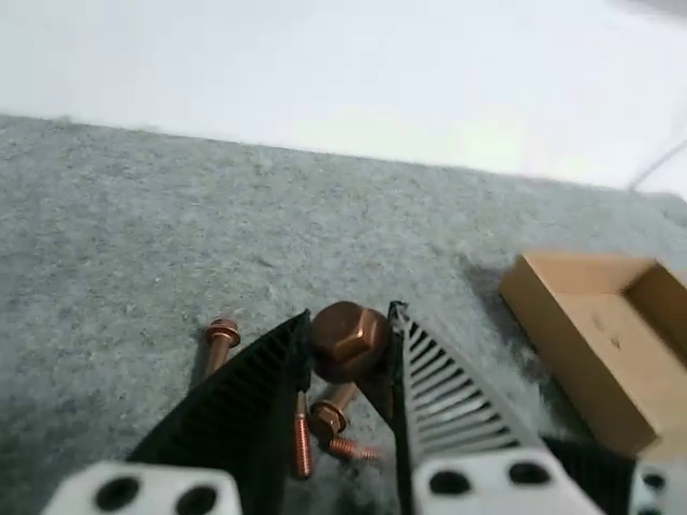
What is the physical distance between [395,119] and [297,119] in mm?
110

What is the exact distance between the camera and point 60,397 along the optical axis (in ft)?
0.718

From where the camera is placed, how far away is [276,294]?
1.001 ft

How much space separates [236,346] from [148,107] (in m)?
0.265

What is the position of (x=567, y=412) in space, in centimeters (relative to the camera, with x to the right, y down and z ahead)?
(14.1, 9.6, 30.6)

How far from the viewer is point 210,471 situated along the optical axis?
75mm

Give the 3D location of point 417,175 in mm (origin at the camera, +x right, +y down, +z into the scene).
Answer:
(76, -85, 491)

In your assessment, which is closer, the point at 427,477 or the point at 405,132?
the point at 427,477

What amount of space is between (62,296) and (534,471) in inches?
10.02

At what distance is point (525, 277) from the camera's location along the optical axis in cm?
33.9

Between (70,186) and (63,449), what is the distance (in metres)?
0.185

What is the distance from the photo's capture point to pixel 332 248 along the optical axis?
35.8 centimetres

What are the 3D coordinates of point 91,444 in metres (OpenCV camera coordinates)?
(-0.107, 0.079, 0.209)

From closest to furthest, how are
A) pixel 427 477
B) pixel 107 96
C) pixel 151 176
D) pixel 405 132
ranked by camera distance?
1. pixel 427 477
2. pixel 151 176
3. pixel 107 96
4. pixel 405 132

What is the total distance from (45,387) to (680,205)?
30.67 inches

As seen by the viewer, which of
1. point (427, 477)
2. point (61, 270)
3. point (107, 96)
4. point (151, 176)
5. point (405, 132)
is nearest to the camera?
point (427, 477)

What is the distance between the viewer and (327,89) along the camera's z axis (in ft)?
1.557

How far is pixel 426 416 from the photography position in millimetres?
90

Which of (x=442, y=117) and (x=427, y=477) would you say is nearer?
(x=427, y=477)

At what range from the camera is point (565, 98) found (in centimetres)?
58.0

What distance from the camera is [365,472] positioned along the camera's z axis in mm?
235

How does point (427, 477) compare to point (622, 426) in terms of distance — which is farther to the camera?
point (622, 426)

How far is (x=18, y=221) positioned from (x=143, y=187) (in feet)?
0.266
